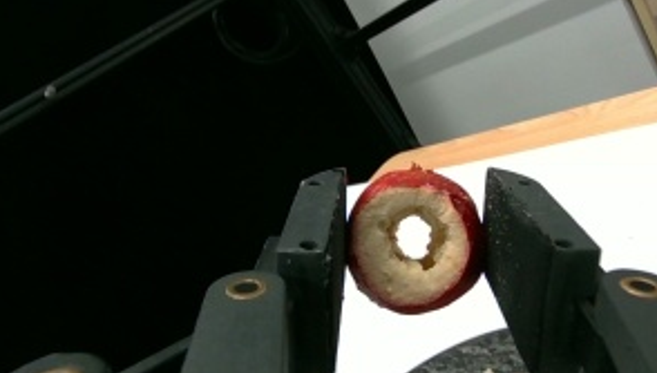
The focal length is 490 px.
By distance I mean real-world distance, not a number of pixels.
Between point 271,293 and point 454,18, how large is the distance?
64.31 inches

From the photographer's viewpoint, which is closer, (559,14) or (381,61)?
(559,14)

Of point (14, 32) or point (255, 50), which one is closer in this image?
point (14, 32)

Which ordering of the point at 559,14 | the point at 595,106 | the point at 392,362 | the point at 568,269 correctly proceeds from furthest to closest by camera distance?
the point at 559,14 → the point at 595,106 → the point at 392,362 → the point at 568,269

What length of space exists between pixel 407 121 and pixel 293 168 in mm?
576

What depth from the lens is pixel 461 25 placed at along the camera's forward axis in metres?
1.54

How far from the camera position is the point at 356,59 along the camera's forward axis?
153.4cm

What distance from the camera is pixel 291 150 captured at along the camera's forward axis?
1.53 metres

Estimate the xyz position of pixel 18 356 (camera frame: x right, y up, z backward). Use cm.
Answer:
(-66.3, -36.7, -112.0)

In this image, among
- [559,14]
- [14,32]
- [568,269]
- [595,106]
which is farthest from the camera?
[559,14]

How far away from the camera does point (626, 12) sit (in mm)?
1235

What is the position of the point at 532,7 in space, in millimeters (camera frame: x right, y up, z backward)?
(606, 530, -1373)

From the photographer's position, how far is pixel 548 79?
146.1cm

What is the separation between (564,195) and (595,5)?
122.5 centimetres

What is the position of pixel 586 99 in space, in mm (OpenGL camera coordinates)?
(801, 271, -1425)

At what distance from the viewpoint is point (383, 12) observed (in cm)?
167.3

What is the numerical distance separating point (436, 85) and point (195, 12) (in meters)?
0.84

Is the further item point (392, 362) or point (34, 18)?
point (34, 18)

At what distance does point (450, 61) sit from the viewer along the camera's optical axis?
1.63 meters

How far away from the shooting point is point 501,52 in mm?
1507

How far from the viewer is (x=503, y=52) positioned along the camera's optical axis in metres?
1.50

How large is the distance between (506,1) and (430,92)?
1.425 feet

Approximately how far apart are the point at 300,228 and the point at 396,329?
264mm
